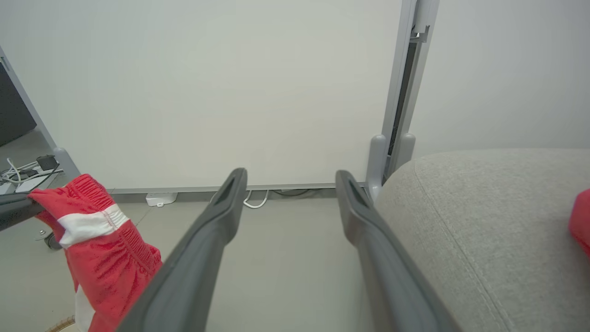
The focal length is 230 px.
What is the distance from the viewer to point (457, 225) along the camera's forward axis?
0.23 metres

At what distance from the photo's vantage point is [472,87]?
54.8cm

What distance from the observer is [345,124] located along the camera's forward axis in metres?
0.61

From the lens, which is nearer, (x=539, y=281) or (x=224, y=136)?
(x=539, y=281)

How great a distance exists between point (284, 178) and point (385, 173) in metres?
0.32

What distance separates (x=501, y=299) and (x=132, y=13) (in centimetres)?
74.5

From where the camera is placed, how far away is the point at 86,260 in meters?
0.17

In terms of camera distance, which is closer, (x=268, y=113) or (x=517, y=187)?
(x=517, y=187)

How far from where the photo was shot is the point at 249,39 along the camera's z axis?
1.660ft

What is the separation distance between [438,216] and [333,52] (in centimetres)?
42.1

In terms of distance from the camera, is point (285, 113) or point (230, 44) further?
point (285, 113)

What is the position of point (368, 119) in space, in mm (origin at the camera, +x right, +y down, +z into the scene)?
(200, -119, 603)

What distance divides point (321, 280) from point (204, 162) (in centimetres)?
46.4

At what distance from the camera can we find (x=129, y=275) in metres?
0.20

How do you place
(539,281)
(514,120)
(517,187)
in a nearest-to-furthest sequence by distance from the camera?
(539,281), (517,187), (514,120)

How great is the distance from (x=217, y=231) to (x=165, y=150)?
68.9 centimetres

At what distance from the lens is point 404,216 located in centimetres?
29.0

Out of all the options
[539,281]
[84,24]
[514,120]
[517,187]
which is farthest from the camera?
[514,120]

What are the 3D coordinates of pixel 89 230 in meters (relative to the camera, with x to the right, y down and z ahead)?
(-0.167, 0.054, 0.178)

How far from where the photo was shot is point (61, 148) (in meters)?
0.67

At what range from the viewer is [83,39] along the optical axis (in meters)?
0.51

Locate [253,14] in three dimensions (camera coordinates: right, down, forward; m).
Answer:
(-0.085, -0.323, 0.479)

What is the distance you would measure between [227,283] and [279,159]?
351 mm
